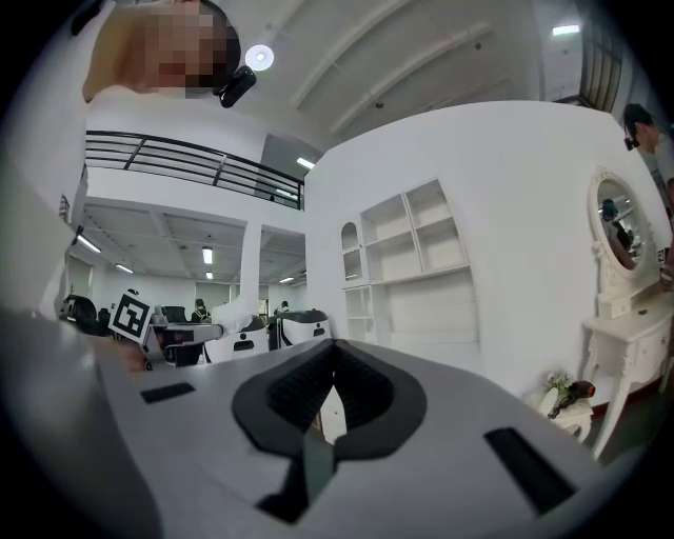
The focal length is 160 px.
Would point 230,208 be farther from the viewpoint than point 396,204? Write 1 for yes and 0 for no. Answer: 1
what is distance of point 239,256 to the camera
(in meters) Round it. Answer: 3.6 meters
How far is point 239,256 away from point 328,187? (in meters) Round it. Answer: 2.9 meters
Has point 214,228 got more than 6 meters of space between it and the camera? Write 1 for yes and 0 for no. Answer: 0
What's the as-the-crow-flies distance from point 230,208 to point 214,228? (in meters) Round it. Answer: 0.9 meters
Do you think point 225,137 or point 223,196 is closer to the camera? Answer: point 223,196
